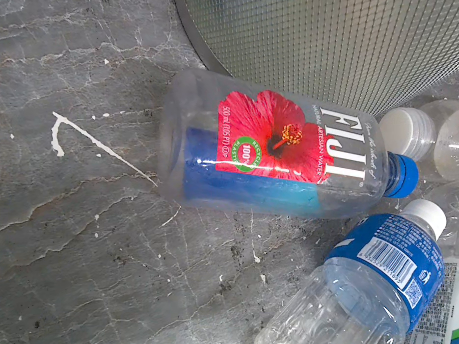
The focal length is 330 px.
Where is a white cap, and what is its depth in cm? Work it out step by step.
Location: (421, 208)
Endpoints: (410, 202), (444, 227)
Apparent span = √((444 - 410)² + (227 - 202)²) = 42 px
Physical span ≈ 2.9 cm
Distance from the camera = focal length × physical span / apparent span = 330 × 2.9 / 42 = 22.8 cm
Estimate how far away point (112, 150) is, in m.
0.200
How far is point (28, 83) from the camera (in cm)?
18.9
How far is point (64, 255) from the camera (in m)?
0.179
